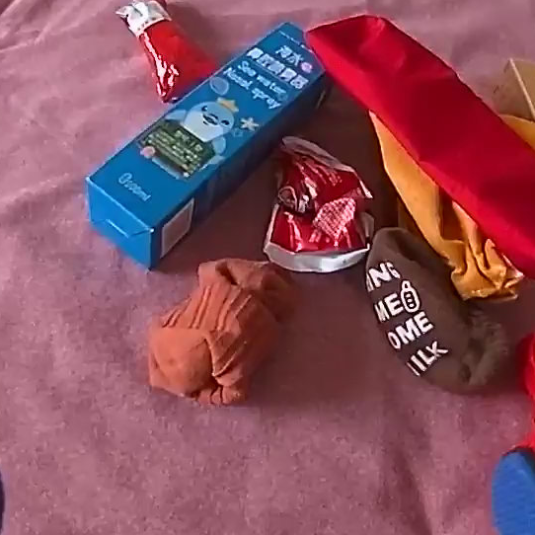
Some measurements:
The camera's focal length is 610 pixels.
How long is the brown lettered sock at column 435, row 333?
about 9.2cm
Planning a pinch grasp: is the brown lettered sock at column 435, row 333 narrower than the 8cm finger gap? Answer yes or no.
yes
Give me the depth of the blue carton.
about 29.9cm
